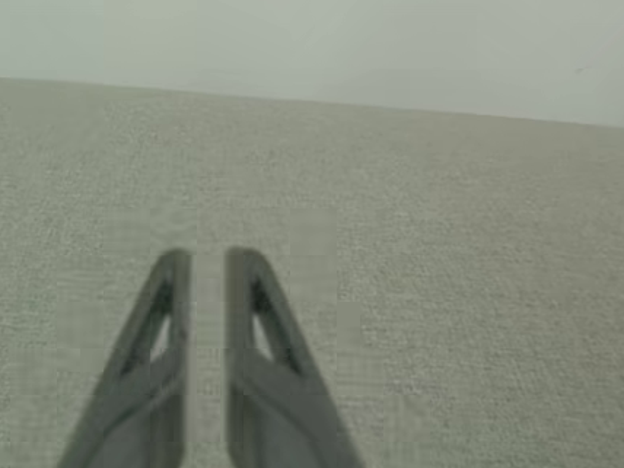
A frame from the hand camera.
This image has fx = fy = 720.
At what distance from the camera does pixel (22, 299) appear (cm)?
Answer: 25.4 centimetres
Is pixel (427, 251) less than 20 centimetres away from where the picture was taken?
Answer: no
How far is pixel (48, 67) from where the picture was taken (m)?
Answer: 0.590 metres
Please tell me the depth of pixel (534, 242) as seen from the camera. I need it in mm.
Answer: 329 millimetres
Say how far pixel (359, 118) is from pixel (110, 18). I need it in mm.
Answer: 267 millimetres
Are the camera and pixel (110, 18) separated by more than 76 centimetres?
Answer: no
